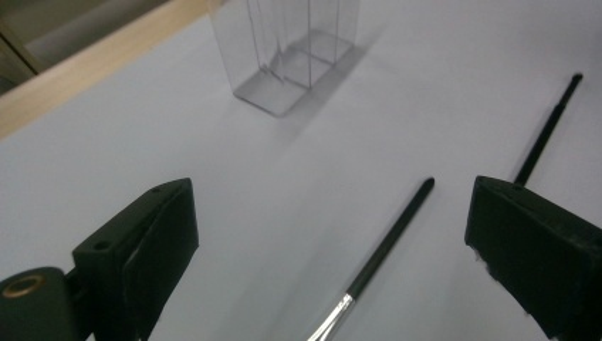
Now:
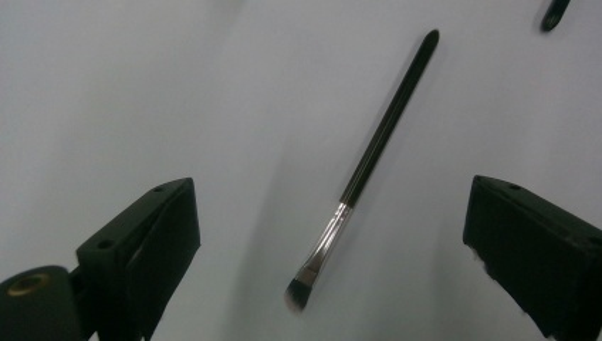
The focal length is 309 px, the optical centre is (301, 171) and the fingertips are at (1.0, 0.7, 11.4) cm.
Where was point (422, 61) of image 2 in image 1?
[421, 198]
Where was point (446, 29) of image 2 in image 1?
[440, 178]
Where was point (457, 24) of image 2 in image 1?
[449, 177]
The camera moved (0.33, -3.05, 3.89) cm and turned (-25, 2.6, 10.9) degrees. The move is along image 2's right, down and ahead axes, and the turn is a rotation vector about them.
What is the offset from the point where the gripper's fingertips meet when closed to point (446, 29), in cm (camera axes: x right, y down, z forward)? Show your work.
In image 1: (440, 178)
Lens distortion: small
Corrected for the turn = (440, 178) rotated by (25, -2.6, -10.9) degrees = (423, 8)
Parallax in x = 423 - 446 = -23 px
Pixels from centre = 423 - 301 = 122 px
Depth = (focal length * move right - pixels from centre * move ahead) / parallax = (309 * 0.33 - 122 * 3.89) / (-23) = (101.97 - 474.58) / (-23) = -372.61 / (-23) = 16.2 cm
Right of the camera = (x - centre x) * depth / focal length = (446 - 301) * 16.2 / 309 = 7.6 cm
Down from the camera = (y - centre y) * depth / focal length = (29 - 171) * 16.2 / 309 = -7.4 cm
Offset = (right, down, depth) - fingertips = (7.6, -7.4, 16.2) - (1.0, 0.7, 11.4) = (6.6, -8.1, 4.8) cm
Between the fingers? no
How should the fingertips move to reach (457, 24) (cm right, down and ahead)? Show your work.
In image 1: (449, 177)
Lens distortion: small
Corrected for the turn = (449, 177) rotated by (25, -2.6, -10.9) degrees = (432, 5)
Parallax in x = 432 - 457 = -25 px
Pixels from centre = 432 - 301 = 131 px
Depth = (focal length * move right - pixels from centre * move ahead) / parallax = (309 * 0.33 - 131 * 3.89) / (-25) = (101.97 - 509.59) / (-25) = -407.62 / (-25) = 16.3 cm
Right of the camera = (x - centre x) * depth / focal length = (457 - 301) * 16.3 / 309 = 8.2 cm
Down from the camera = (y - centre y) * depth / focal length = (24 - 171) * 16.3 / 309 = -7.8 cm
Offset = (right, down, depth) - fingertips = (8.2, -7.8, 16.3) - (1.0, 0.7, 11.4) = (7.2, -8.5, 4.9) cm
Between the fingers? no
